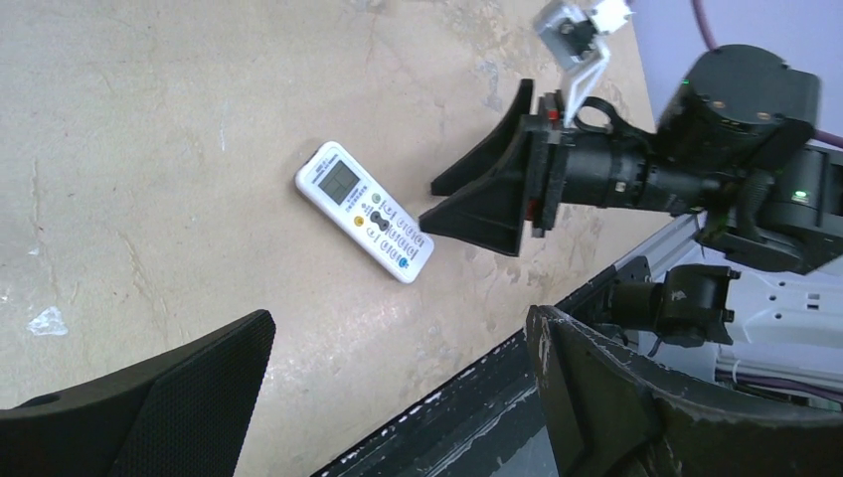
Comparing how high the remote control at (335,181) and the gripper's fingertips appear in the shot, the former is higher.
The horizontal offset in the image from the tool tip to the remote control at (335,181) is 63 mm to the left.
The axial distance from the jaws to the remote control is 174 mm.
